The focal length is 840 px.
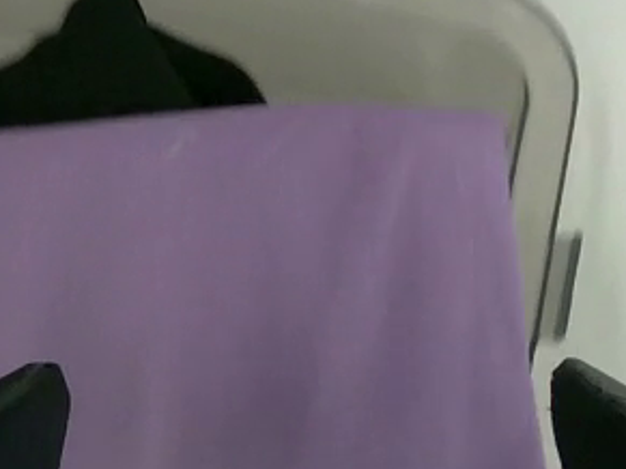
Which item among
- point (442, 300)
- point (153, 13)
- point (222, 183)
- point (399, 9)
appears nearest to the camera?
point (442, 300)

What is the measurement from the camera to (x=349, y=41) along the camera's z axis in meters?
0.32

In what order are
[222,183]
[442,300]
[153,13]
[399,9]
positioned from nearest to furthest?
[442,300]
[222,183]
[399,9]
[153,13]

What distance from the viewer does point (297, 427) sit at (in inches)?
9.59

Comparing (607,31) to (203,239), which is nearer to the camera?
(203,239)

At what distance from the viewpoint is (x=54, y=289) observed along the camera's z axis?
0.26 meters

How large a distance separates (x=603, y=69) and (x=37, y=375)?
0.31 metres

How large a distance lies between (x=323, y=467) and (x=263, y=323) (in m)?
0.05

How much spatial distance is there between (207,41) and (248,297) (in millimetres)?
128

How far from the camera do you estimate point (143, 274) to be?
26.3 centimetres

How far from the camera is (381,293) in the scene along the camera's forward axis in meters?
0.25

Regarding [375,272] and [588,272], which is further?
[588,272]

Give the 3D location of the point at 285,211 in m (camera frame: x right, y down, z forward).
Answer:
(-0.009, -0.007, 0.269)

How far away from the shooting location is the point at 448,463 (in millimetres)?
228

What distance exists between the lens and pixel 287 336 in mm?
253

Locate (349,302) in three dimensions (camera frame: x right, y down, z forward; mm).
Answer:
(11, 21, 254)

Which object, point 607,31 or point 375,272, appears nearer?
point 375,272

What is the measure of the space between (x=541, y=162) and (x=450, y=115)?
0.110ft

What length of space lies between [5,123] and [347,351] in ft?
0.52

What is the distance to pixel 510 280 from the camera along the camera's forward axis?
0.812 ft

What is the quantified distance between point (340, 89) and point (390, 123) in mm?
65

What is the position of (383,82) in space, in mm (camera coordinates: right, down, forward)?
(27, -59, 332)

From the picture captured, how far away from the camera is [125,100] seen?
29.8cm
